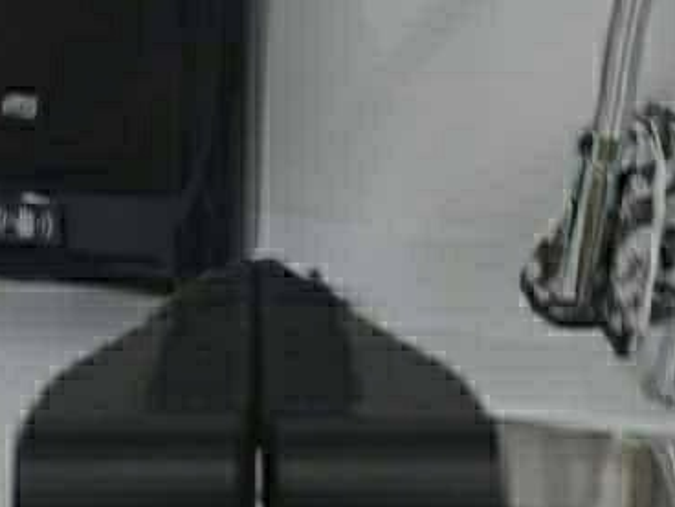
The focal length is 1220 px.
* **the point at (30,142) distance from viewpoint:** 33 in
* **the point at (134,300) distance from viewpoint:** 42 in
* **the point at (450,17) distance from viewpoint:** 38 in
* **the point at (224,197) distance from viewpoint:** 34 in
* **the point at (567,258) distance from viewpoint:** 30 in
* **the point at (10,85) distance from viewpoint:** 32 in
